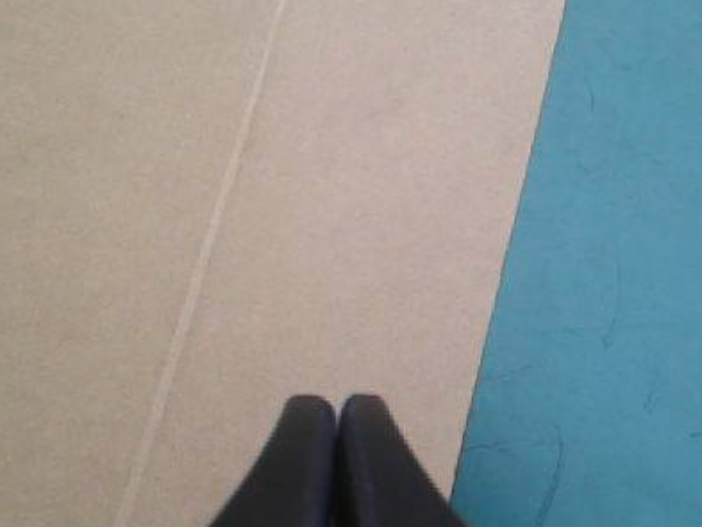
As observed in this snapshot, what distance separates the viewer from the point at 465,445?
28.5cm

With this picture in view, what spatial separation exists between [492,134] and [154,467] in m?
0.16

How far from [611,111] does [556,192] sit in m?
0.04

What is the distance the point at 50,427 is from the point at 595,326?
17.9 centimetres

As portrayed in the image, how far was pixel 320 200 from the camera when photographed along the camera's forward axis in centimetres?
30.1

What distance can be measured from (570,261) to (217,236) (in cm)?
11.9

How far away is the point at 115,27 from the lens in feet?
1.04

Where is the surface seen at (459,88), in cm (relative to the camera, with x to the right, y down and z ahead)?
(3.8, -6.1, 30.8)

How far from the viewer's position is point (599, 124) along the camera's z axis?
0.998 feet

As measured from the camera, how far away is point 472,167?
0.30 metres

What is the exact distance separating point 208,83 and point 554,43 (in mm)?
123

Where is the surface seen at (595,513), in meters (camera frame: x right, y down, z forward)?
(0.075, 0.076, 0.278)

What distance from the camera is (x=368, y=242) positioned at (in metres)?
0.30

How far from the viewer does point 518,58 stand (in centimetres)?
30.8

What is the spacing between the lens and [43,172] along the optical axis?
0.31 metres

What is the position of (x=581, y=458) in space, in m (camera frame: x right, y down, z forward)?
(0.072, 0.061, 0.282)

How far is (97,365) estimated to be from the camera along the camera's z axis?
292 millimetres

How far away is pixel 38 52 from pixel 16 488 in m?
0.15
